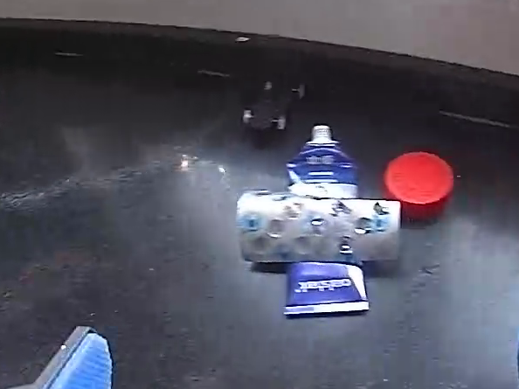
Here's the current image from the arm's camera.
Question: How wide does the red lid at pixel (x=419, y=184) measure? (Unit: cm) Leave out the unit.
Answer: 5.0

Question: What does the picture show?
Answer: A blue and white tube lies under a pale patterned cylinder on a dark surface, with a round red lid beside them and a small dark object behind.

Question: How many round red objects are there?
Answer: Just one.

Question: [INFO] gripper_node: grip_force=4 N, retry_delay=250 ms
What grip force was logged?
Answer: The logged grip force was 4 N.

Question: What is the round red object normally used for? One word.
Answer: Covering

